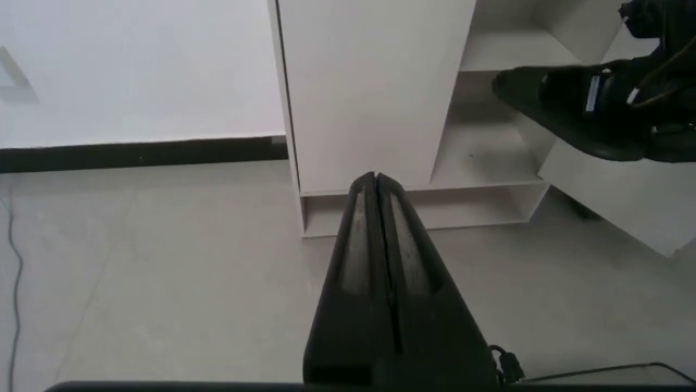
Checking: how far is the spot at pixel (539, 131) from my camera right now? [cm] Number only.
64.7
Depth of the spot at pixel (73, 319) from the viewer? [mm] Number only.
584
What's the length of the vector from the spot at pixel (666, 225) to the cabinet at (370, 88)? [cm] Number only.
48.0
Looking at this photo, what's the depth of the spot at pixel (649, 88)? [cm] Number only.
28.7
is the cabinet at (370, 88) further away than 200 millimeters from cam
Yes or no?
Yes
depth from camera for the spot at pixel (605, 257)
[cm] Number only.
70.2
